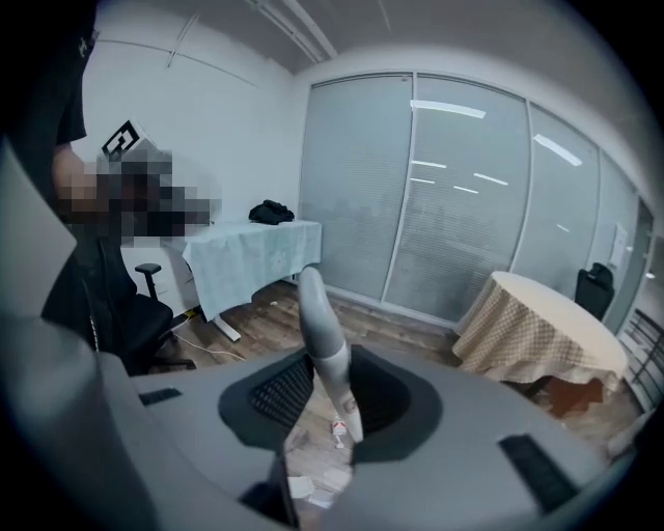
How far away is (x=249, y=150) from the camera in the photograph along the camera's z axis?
3.694 ft

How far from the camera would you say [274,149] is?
132.8 centimetres

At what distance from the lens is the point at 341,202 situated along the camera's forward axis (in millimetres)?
1449

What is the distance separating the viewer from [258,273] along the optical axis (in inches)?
40.28

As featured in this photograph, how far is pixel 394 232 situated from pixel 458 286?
30.25 inches

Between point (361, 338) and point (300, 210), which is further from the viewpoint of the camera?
point (300, 210)

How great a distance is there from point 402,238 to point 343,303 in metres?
0.868

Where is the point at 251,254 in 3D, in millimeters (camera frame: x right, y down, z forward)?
(-523, -91, 927)

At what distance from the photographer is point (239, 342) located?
0.959 metres

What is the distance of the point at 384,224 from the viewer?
1.345 meters

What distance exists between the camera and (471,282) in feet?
3.718

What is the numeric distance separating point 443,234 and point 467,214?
0.267 m

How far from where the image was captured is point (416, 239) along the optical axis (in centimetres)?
125.6

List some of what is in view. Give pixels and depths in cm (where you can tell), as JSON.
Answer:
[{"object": "wrapper", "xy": [339, 428]}, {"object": "handle", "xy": [320, 323], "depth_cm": 8.3}]

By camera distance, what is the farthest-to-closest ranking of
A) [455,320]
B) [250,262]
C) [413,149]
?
[455,320]
[413,149]
[250,262]

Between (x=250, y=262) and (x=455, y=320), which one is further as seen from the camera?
(x=455, y=320)

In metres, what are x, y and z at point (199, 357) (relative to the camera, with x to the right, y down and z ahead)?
(-0.890, 0.588, 0.766)

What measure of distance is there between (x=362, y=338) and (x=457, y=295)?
0.963 m
